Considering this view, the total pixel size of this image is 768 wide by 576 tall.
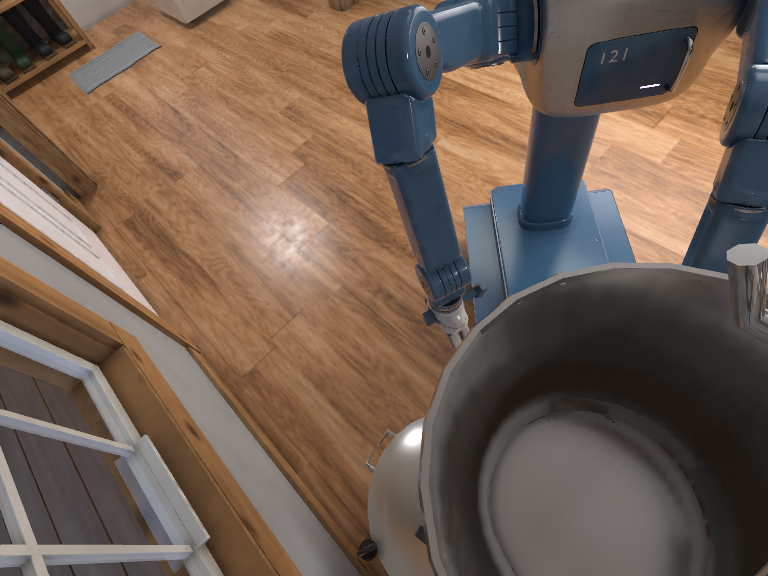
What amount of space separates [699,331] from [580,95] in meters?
0.599

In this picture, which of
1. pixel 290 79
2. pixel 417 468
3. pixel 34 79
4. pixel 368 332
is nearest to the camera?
pixel 417 468

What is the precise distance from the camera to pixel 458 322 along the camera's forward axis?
29.98 inches

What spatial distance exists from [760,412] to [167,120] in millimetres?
3053

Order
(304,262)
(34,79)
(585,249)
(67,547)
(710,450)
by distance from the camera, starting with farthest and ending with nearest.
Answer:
(34,79)
(304,262)
(585,249)
(67,547)
(710,450)

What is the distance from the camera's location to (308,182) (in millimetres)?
2145

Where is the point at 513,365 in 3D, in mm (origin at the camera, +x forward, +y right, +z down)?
(328, 98, 59)

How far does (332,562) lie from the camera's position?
3.500ft

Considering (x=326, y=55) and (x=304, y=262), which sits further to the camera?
(x=326, y=55)

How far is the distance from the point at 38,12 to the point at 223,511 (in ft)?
13.275

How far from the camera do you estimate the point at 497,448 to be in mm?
401

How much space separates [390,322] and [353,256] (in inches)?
14.41

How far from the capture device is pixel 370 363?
1596mm

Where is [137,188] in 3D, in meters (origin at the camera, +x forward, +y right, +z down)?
(2.373, -1.351, -0.545)

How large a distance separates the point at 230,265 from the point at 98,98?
1982 millimetres

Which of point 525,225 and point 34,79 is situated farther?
point 34,79

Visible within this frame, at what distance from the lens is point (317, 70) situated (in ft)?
8.614

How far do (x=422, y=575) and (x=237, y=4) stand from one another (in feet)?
12.507

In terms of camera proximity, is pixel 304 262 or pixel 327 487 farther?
pixel 304 262

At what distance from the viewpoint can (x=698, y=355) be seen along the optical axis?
306 millimetres

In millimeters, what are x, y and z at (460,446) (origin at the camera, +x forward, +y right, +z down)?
(297, 52, 109)

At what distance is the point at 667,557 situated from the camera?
1.160 feet

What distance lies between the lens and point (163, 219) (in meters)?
2.206
